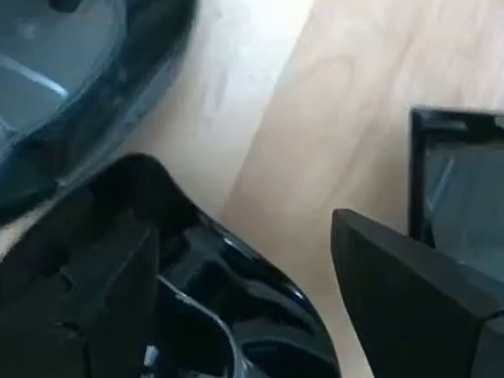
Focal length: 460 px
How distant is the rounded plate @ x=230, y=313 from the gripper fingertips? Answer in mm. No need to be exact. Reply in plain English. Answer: Estimated at 20 mm.
